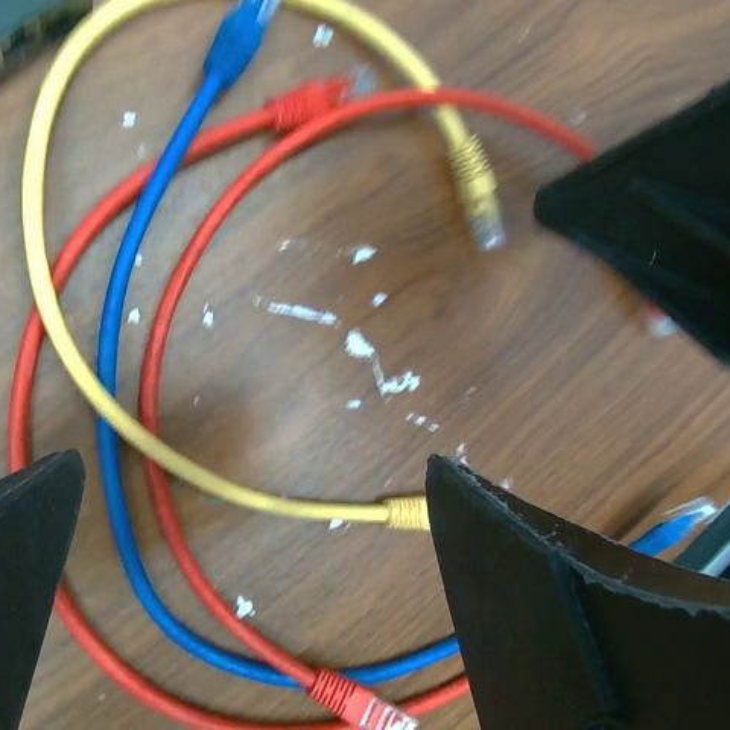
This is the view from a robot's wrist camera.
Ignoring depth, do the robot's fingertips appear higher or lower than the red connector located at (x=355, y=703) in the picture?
higher

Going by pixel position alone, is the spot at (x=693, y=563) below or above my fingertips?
below

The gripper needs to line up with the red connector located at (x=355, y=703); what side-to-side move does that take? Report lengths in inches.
1.3 inches to the right

